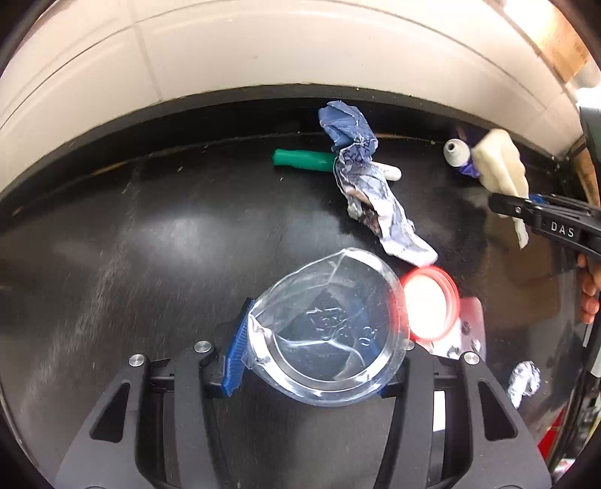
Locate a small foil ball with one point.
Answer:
(524, 382)

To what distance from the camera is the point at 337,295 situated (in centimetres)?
9.5

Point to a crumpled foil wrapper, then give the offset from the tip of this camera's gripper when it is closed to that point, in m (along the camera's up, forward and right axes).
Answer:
[370, 196], offset (0.066, 0.008, 0.043)

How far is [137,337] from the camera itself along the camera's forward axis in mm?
117

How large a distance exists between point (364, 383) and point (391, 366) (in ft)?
0.037

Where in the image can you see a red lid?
[430, 305]

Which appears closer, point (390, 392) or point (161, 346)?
point (390, 392)

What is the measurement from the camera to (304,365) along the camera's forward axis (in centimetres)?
8.2

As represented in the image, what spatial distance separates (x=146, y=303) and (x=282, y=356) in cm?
10.2

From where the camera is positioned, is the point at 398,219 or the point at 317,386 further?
the point at 398,219

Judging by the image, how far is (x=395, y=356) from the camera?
71mm

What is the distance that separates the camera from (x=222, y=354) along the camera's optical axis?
7.6 cm

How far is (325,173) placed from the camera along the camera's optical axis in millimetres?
168

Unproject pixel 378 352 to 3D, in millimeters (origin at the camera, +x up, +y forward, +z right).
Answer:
(-39, 76, 28)

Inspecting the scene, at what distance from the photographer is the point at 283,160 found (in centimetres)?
15.8

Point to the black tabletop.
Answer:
(132, 245)

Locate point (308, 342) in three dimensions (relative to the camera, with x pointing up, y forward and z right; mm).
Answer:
(-39, 88, 2)

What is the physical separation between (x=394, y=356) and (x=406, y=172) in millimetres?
160

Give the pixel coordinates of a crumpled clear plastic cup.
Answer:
(327, 327)

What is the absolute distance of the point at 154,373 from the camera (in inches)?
2.50

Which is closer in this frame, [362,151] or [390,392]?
[390,392]

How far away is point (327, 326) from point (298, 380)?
2.5cm
